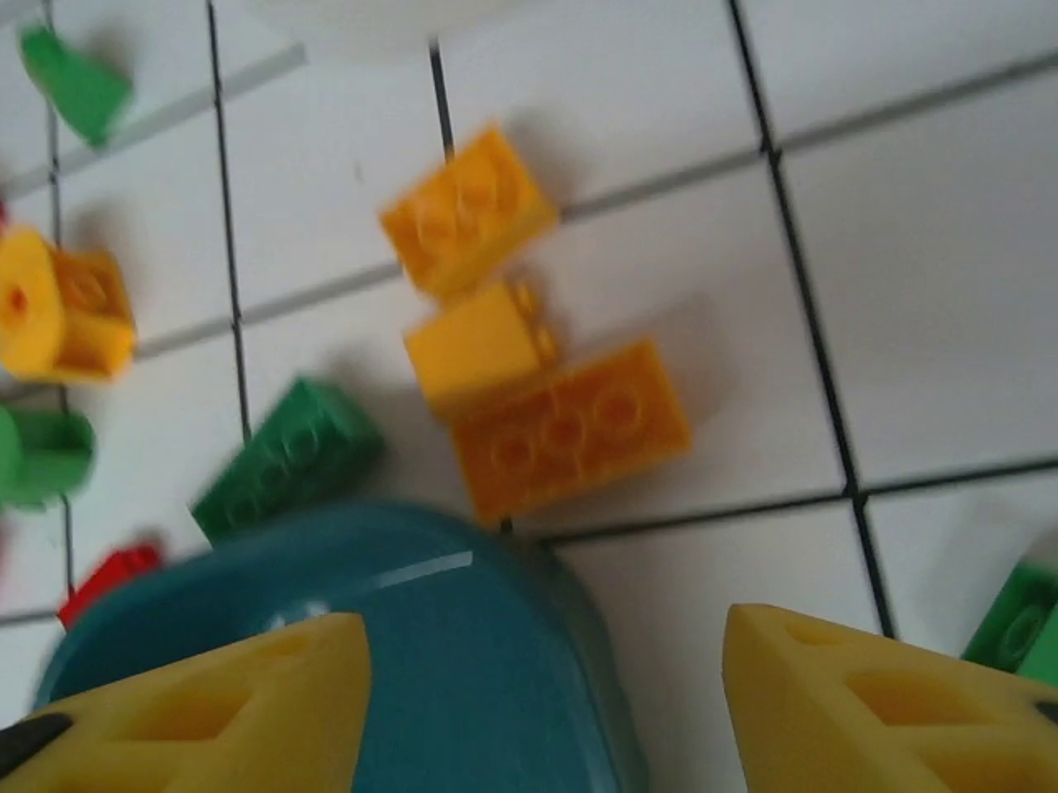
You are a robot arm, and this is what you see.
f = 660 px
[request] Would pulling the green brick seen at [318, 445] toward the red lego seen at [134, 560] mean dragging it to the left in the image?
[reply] yes
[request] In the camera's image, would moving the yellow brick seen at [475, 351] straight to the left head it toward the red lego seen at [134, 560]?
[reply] yes
